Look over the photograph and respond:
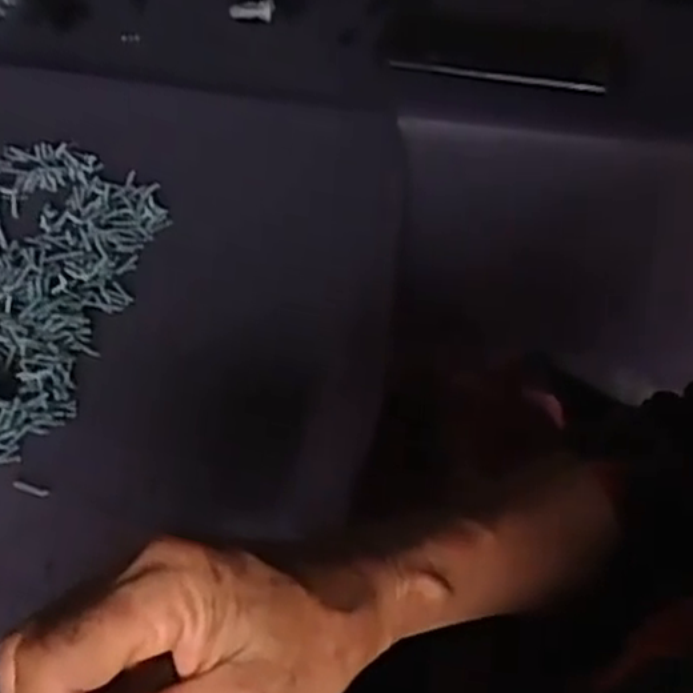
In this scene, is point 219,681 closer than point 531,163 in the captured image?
Yes

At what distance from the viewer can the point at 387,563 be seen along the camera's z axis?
304 millimetres

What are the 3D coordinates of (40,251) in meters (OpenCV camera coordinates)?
(-0.172, -0.053, 0.546)

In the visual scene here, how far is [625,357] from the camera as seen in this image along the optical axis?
32.51 inches

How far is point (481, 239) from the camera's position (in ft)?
2.496

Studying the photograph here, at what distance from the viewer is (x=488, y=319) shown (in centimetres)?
84.4

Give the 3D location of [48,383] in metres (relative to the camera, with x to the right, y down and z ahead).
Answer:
(-0.147, 0.019, 0.474)

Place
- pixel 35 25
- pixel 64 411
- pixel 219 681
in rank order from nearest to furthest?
pixel 219 681
pixel 64 411
pixel 35 25

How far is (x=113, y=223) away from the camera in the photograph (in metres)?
0.563

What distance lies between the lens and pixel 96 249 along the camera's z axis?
0.547 meters

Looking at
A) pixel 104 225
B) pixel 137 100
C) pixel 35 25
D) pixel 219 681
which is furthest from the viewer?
pixel 35 25

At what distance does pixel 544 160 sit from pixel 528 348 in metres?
0.234

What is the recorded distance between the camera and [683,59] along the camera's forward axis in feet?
2.399

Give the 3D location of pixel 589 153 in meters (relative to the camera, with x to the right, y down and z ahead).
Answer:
(0.159, -0.126, 0.658)

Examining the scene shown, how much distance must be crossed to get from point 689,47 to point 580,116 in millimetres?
129

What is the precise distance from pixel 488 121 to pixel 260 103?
5.98 inches

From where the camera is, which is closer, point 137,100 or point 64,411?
point 64,411

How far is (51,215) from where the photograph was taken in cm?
56.8

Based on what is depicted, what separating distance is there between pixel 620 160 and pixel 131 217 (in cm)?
31.8

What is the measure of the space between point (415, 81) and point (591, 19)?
14.7 cm

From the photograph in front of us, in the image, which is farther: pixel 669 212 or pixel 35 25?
pixel 35 25

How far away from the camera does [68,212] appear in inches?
22.45

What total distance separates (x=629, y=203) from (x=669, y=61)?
129 mm
